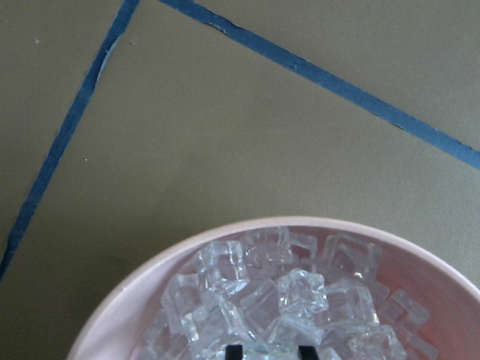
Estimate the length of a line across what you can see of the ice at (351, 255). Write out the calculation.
Physical size ≈ 2.9 cm
Opposite edges: (324, 246), (378, 265)
Size in pixels = √((378 − 324)² + (265 − 246)²) = 57 px
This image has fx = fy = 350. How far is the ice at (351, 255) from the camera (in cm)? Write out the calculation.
Distance from the camera = focal length × physical size ÷ size in pixels = 350 × 2.9 ÷ 57 = 17.8 cm
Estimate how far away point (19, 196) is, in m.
0.24
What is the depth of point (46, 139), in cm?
23.6
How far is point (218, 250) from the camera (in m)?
0.18
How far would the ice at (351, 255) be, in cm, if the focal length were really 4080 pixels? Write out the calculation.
Distance from the camera = focal length × physical size ÷ size in pixels = 4080 × 2.9 ÷ 57 = 207.6 cm
